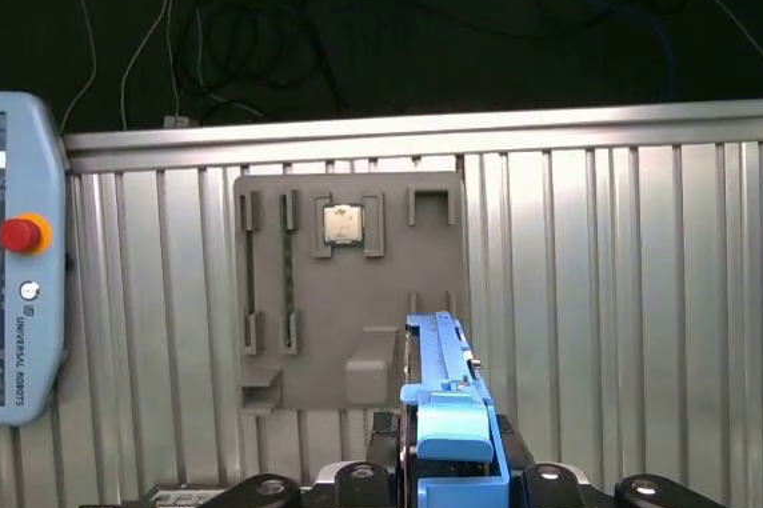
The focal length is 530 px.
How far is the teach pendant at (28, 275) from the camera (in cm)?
47.1
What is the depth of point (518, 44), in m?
1.30
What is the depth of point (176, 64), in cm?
132.3
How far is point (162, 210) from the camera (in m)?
0.49
